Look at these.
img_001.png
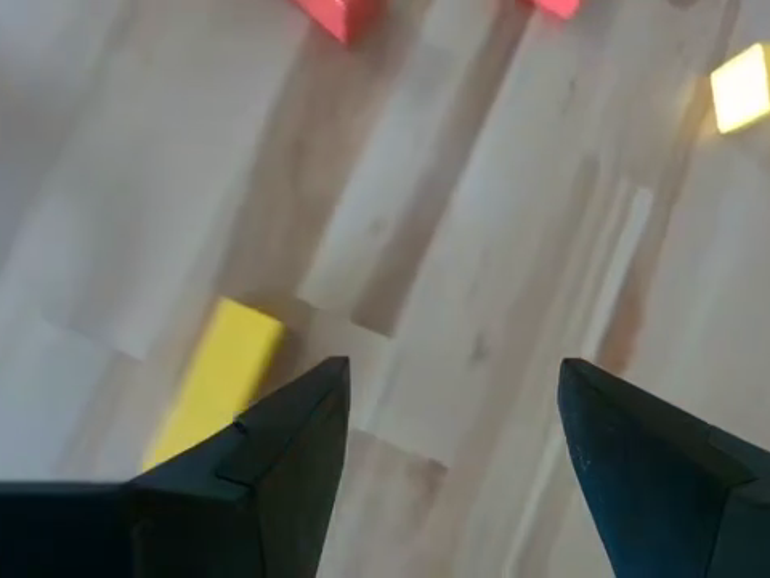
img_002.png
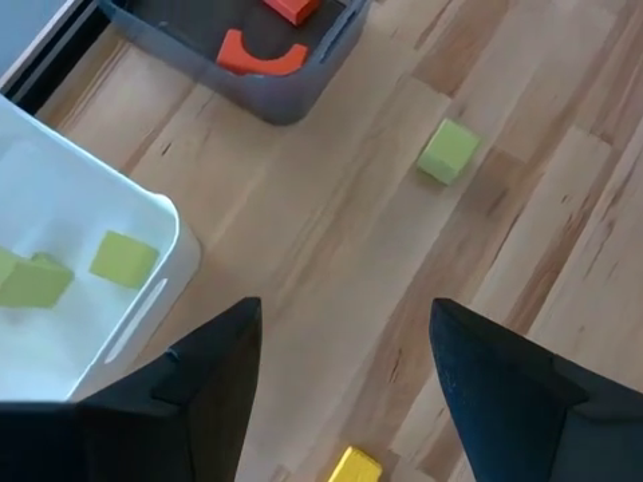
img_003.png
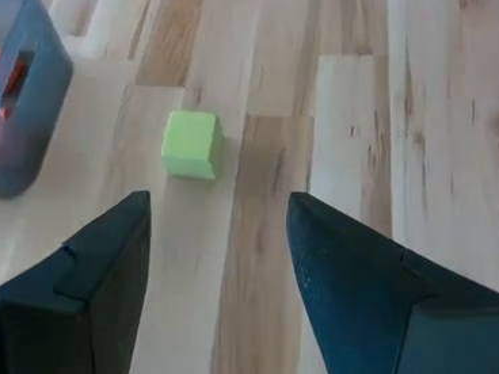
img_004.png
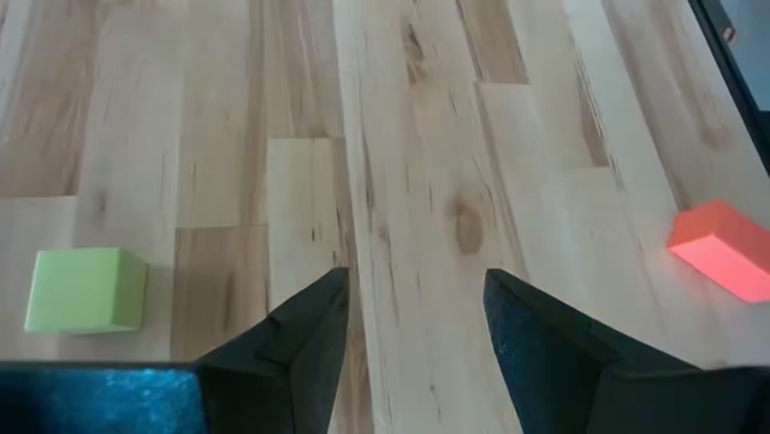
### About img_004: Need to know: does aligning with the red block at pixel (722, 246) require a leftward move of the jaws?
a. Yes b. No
b

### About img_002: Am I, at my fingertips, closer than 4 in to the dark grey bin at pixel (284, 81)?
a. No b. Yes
a

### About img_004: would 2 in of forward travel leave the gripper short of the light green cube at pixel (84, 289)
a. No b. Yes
a

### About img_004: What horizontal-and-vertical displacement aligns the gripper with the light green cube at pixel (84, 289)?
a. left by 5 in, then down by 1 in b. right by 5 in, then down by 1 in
a

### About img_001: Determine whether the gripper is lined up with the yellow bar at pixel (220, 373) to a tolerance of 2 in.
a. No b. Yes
a

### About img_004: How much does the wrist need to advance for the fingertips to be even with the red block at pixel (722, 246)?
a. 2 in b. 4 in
b

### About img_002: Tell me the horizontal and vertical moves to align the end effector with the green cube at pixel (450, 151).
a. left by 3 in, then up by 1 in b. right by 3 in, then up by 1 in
b

